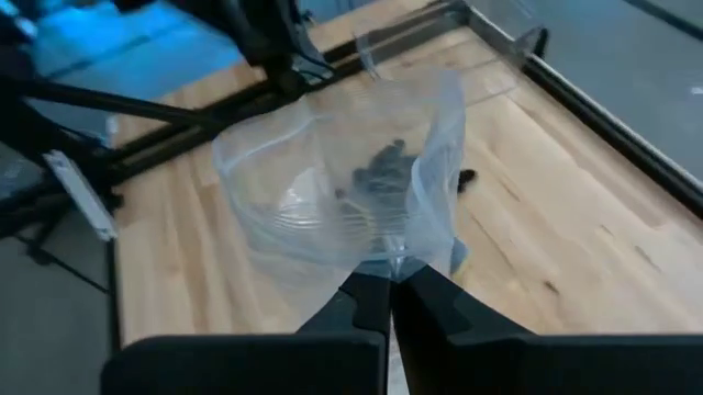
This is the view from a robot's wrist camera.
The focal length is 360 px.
Say the depth of point <519, 142>. Tell me briefly.
About 21.0 inches from the camera.
Say the depth of point <466, 207>. Tell me briefly.
About 19.4 inches from the camera.
Say the depth of point <363, 67>. Tell me briefly.
About 26.6 inches from the camera.
Say the depth of point <57, 34>. Tell me briefly.
About 104.0 inches from the camera.
Say the depth of point <646, 230>. Tell me briefly.
About 17.1 inches from the camera.
